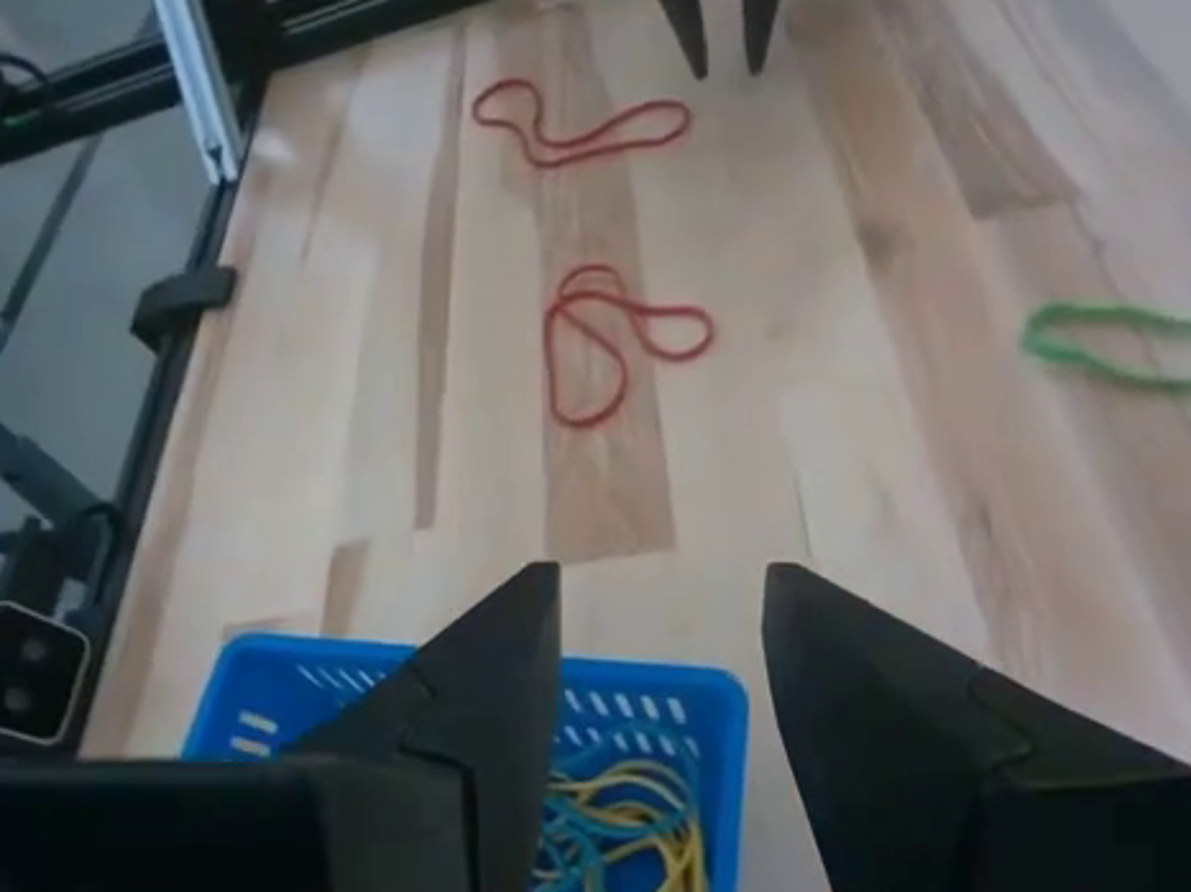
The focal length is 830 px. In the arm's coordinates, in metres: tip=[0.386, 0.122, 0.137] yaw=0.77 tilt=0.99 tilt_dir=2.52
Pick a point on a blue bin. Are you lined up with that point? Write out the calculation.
Blue bin: at (284, 678)
Where the gripper would land if lowered straight down: (772, 818)
Offset right in the picture ≈ -0.139 m
Offset up in the picture ≈ 0.040 m
Picture right, in the arm's axes = (cos(yaw), sin(yaw)) = (cos(0.77), sin(0.77)) = (0.718, 0.696)
Picture up, in the arm's axes = (-sin(yaw), cos(yaw)) = (-0.696, 0.718)
Move = offset right × picture right + offset up × picture up = -0.139 × (0.718, 0.696) + 0.040 × (-0.696, 0.718) = (-0.128, -0.068) m
Goal = tip + move = (0.386, 0.122) + (-0.128, -0.068) = (0.258, 0.054) m
Length of the move = √((-0.128)² + (-0.068)²) = 0.145 m
Lined up (within 0.02 m)? 0.145 ≥ 0.02, so no
